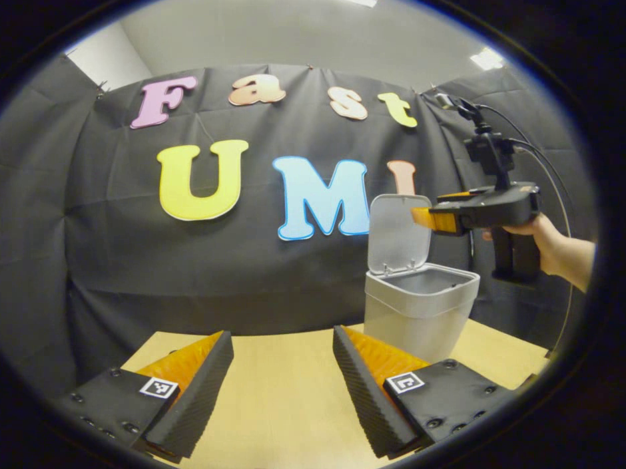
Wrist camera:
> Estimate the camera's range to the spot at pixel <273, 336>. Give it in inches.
Approx. 26.1 in
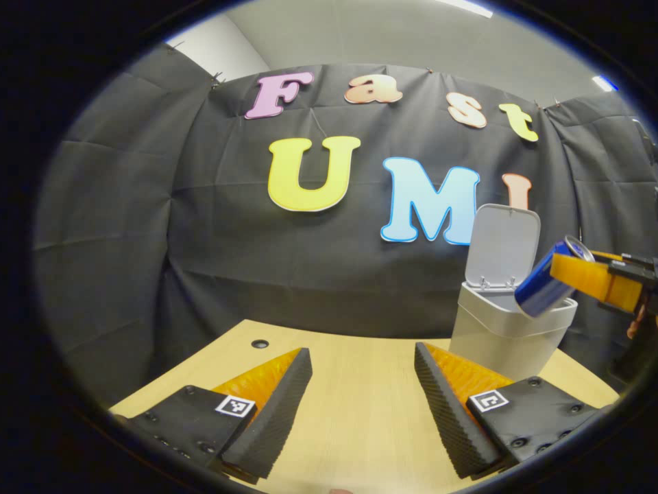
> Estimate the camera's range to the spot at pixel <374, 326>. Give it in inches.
Approx. 28.6 in
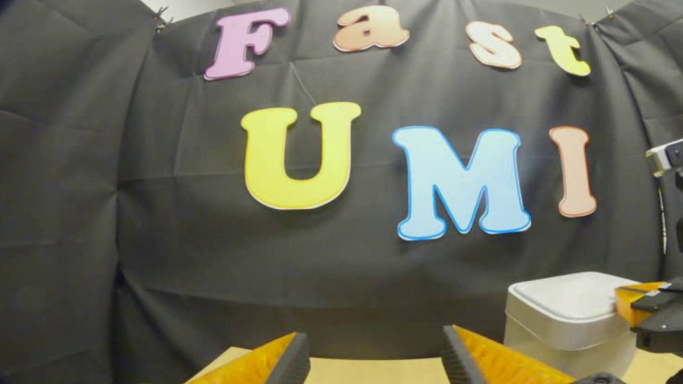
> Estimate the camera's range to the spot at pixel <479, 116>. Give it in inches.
Approx. 32.3 in
